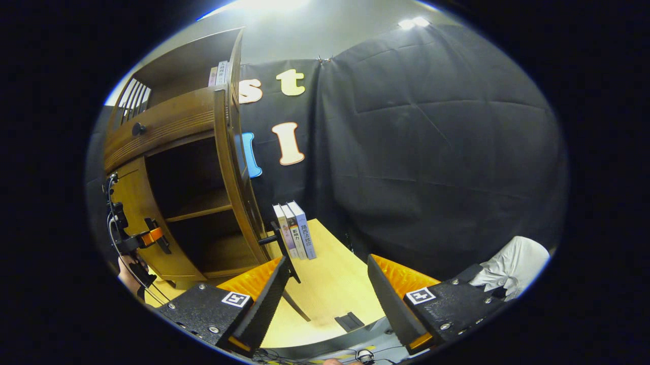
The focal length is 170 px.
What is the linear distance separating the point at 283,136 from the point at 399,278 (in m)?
1.01

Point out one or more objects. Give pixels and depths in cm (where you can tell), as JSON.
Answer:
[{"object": "pale sleeve", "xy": [512, 266]}, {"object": "light wooden table", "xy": [330, 284], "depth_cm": 44.9}]

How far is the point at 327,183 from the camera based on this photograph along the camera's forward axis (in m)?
1.09

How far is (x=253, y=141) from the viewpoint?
0.85 meters

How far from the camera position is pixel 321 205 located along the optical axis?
1.13m

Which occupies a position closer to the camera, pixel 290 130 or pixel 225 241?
pixel 225 241

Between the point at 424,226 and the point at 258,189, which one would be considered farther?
the point at 258,189

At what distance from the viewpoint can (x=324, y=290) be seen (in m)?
0.42

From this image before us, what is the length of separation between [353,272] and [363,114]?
0.80 meters

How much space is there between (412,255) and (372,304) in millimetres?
388

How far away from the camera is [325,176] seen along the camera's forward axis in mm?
1076

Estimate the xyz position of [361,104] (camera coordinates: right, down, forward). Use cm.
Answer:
(18.0, -48.5, 73.0)

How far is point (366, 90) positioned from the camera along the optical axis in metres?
0.68

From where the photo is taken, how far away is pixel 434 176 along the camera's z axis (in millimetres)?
506

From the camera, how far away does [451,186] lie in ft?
1.48

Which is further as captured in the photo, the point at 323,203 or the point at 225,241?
the point at 323,203

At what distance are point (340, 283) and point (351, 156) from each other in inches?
27.33

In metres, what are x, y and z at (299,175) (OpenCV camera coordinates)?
(-0.172, -0.080, 1.035)
